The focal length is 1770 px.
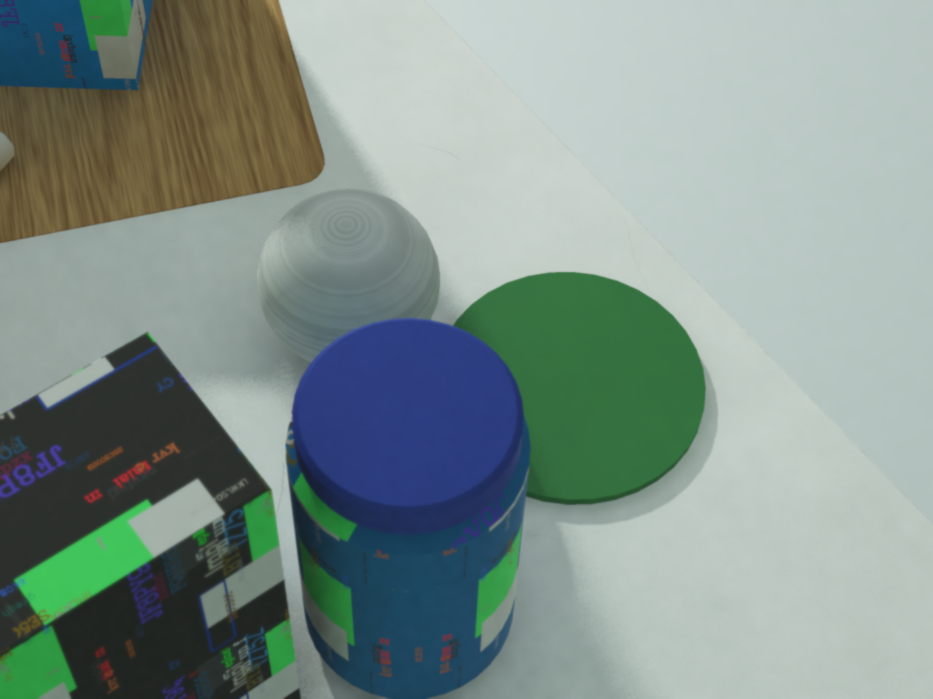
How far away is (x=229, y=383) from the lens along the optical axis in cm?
66.2

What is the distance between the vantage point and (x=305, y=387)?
0.507 meters

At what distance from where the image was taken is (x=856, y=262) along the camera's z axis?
1.741 m

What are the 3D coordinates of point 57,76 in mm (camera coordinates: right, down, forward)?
(-169, -113, 732)

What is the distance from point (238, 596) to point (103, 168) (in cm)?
28.9

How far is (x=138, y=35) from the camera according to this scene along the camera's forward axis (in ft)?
2.411

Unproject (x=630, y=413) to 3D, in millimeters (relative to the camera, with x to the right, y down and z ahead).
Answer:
(61, 24, 654)

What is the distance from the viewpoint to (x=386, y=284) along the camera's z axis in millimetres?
618

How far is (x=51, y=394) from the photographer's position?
1.510 ft

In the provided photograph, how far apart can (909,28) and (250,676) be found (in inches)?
61.44

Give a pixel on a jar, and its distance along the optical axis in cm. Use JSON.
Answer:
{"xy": [408, 505], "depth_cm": 48.7}

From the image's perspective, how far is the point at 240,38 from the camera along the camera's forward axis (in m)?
0.757

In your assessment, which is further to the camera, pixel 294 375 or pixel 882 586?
pixel 294 375

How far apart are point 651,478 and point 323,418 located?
0.176 meters

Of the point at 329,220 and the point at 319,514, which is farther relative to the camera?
the point at 329,220

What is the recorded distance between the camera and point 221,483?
44.7 centimetres

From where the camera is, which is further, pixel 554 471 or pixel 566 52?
pixel 566 52

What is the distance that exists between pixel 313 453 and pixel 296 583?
0.439 feet
